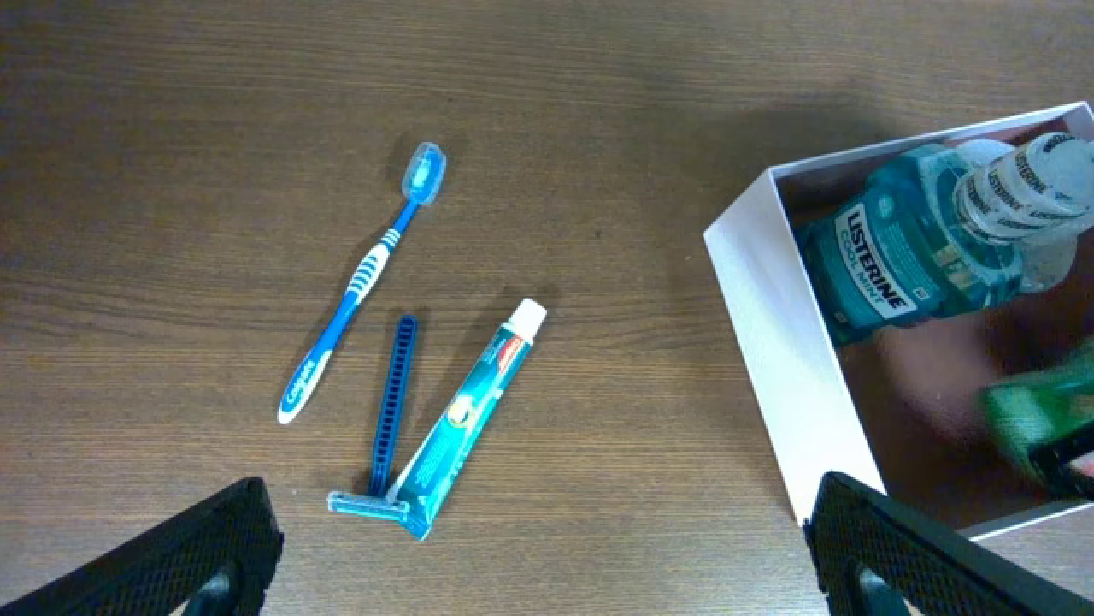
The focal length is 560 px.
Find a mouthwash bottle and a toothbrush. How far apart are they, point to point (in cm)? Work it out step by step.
Mouthwash bottle: at (951, 240), depth ~ 22.6 cm
Toothbrush: at (423, 177), depth ~ 33.8 cm
Gap in the image plane ~ 24.8 cm
Depth gap = 33.8 - 22.6 = 11.2 cm
Total distance = sqrt(gap in the image plane**2 + depth gap**2) = sqrt(24.8**2 + 11.2**2) = 27.2 cm
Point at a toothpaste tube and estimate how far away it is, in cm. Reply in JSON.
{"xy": [416, 497], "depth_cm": 30.3}
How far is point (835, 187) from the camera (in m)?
0.32
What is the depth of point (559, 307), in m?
0.35
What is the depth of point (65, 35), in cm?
36.6
